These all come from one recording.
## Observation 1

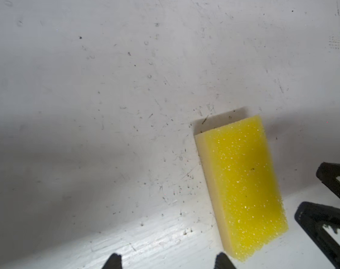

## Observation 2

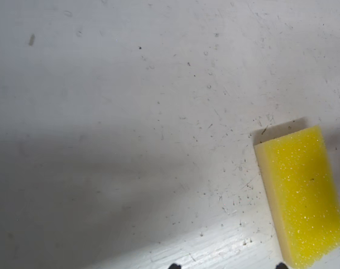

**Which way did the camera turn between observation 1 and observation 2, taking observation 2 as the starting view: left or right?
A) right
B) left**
A

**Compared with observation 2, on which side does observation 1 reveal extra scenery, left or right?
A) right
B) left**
A

